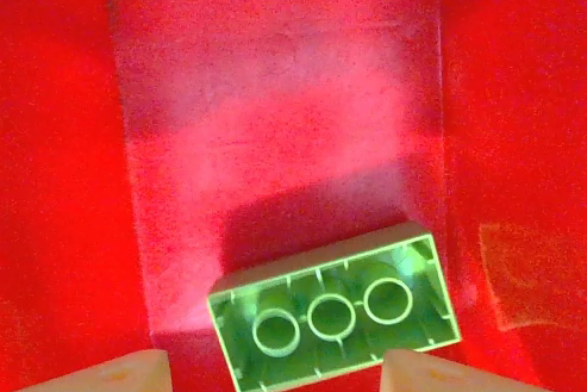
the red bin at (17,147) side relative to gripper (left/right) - left
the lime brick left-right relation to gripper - right
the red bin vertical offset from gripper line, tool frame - up 4 cm
